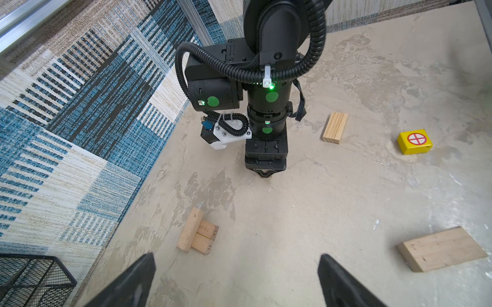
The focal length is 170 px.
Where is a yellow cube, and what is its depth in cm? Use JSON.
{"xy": [414, 141], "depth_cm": 25.9}
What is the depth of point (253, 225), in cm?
32.2
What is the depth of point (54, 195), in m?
0.405
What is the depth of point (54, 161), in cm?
40.1
